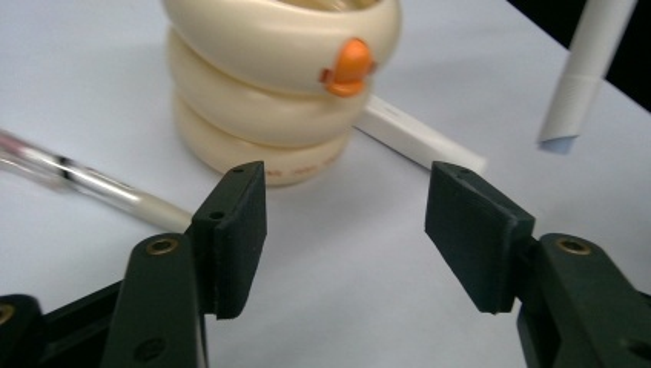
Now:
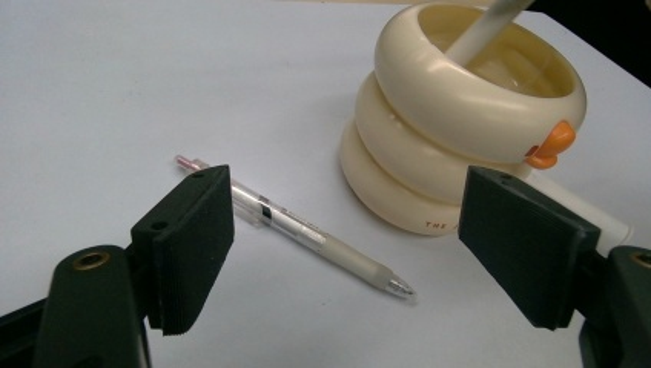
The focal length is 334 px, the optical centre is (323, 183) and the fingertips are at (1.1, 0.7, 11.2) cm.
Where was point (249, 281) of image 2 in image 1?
[40, 253]
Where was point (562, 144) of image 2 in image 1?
[359, 65]
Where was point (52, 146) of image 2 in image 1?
out of view
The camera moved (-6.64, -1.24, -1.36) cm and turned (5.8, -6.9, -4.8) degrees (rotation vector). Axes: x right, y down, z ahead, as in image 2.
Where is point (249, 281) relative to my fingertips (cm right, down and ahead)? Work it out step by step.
In image 1: (40, 253)
Lens distortion: small
Corrected for the turn = (40, 253) rotated by (-5.8, 6.9, 4.8) degrees = (92, 260)
Parallax in x = 92 − 249 = -157 px
Pixels from centre = 92 − 323 = -231 px
Depth = (focal length × move right − pixels from centre × move ahead) ÷ parallax = (334 × (-6.64) − (-231) × (-1.36)) ÷ (-157) = (-2217.76 − 314.16) ÷ (-157) = -2531.92 ÷ (-157) = 16.1 cm
Right of the camera = (x − centre x) × depth ÷ focal length = (249 − 323) × 16.1 ÷ 334 = -3.6 cm
Down from the camera = (y − centre y) × depth ÷ focal length = (281 − 183) × 16.1 ÷ 334 = 4.7 cm
From the fingertips = (right, down, depth) − fingertips = (-3.6, 4.7, 16.1) − (1.1, 0.7, 11.2) = (-4.7, 4.0, 4.9) cm
If I closed now, would that point be between the fingertips? no
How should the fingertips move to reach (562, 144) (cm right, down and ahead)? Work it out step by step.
In image 1: (359, 65)
Lens distortion: small
Corrected for the turn = (359, 65) rotated by (-5.8, 6.9, 4.8) degrees = (407, 105)
Parallax in x = 407 − 562 = -155 px
Pixels from centre = 407 − 323 = 84 px
Depth = (focal length × move right − pixels from centre × move ahead) ÷ parallax = (334 × (-6.64) − 84 × (-1.36)) ÷ (-155) = (-2217.76 − (-114.24)) ÷ (-155) = -2103.52 ÷ (-155) = 13.6 cm
Right of the camera ≈ 9.9 cm
Down from the camera ≈ -1.6 cm
From the fingertips = (right, down, depth) − fingertips = (9.9, -1.6, 13.6) − (1.1, 0.7, 11.2) = (8.8, -2.3, 2.4) cm
If I closed now, would that point be between the fingertips? no
